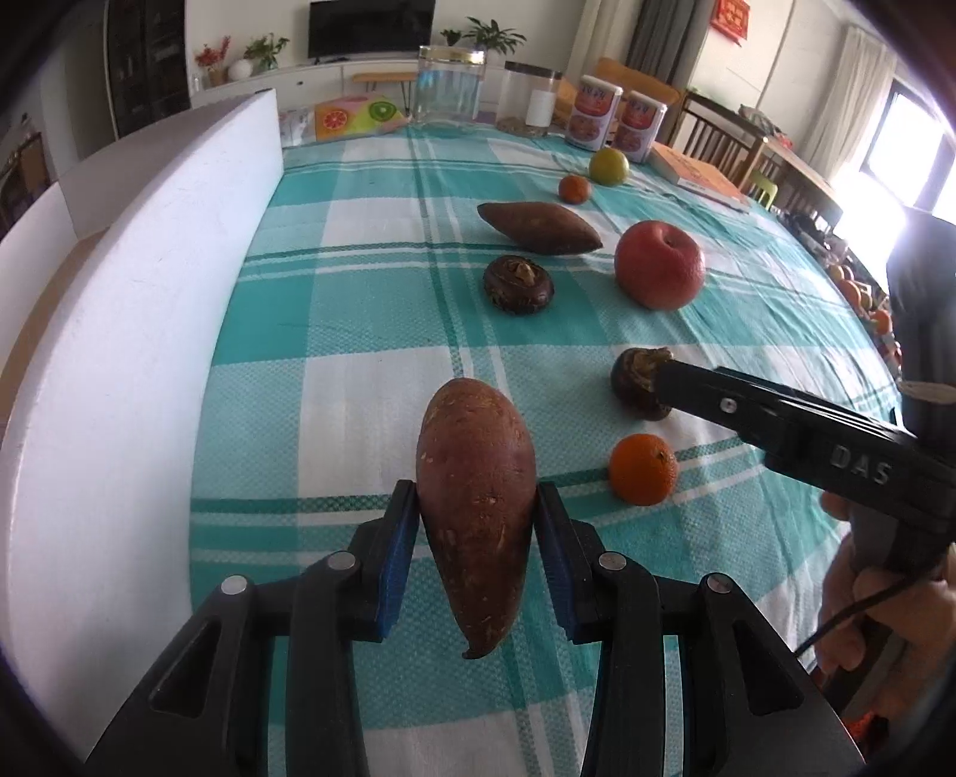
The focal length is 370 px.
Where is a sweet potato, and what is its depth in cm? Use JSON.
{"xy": [476, 508], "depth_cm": 9.5}
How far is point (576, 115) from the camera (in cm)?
41.1
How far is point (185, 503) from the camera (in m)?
0.122
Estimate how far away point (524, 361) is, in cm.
19.7
